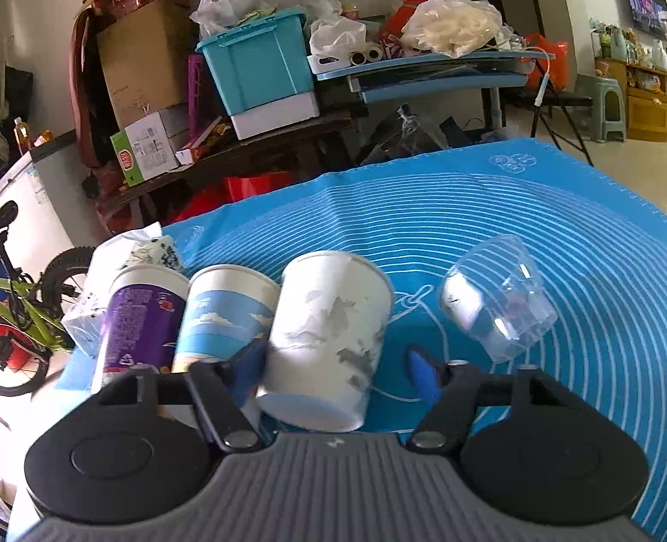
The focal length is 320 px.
Question: For the log: distance between the surface at 288,125 and the surface at 116,389? Tell me briefly.
Answer: Around 95.5 centimetres.

Question: Given the surface at 116,389 and the surface at 288,125, return the one closer to the camera. Tell me briefly.
Answer: The surface at 116,389 is closest.

Question: So how far away from us is the surface at 517,397 in this picture? Tell me briefly.
Answer: I'd estimate 7.1 centimetres.

Question: Can you tell how far the surface at 150,127 is from the camera? Tell me briefly.
Answer: About 83.5 centimetres.

Question: Tell me how far into the scene the surface at 409,185 sits, measured from the camera. Tell me briefly.
Answer: The depth is 37.1 centimetres.

